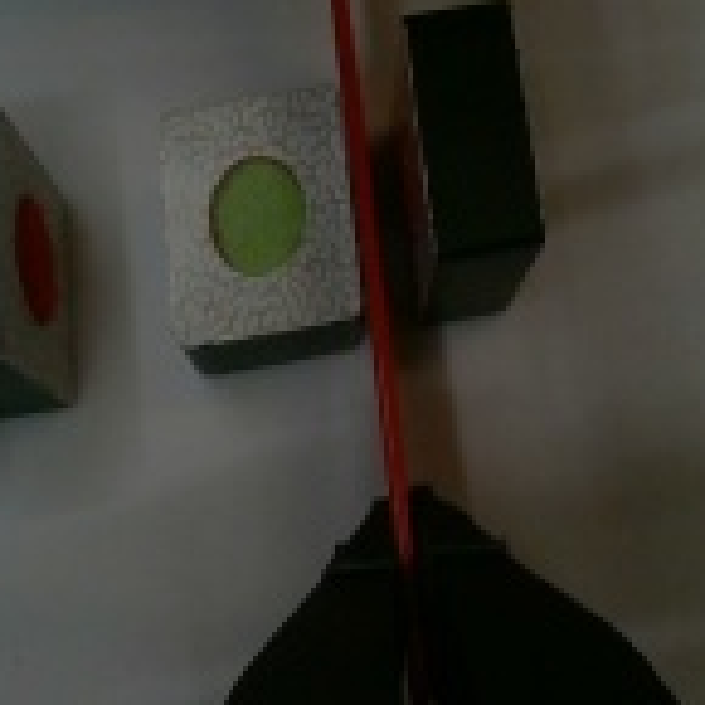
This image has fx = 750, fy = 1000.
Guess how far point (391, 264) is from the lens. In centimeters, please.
15.6

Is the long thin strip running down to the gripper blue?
No, it's red

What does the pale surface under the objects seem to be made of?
Hard to tell, possibly cloth

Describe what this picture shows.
A dark gripper points at block-like objects on a pale surface, including one with a green circle on a speckled white face and one with a red circle at the left edge, while a thin red line runs down to the gripper.

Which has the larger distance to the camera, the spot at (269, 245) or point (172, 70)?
point (172, 70)

